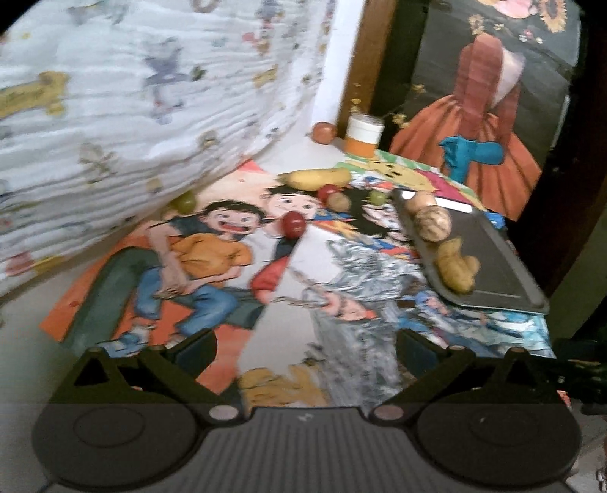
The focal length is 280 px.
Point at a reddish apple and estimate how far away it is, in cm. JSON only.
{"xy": [324, 133], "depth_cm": 65.2}
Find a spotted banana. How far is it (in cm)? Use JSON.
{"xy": [316, 179], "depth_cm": 40.4}
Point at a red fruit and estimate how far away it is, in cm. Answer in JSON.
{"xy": [294, 224], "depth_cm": 29.1}
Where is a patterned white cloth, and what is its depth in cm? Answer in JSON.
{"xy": [133, 114], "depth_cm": 15.5}
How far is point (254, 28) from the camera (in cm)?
22.6
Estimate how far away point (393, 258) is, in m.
0.31
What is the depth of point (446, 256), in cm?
30.2
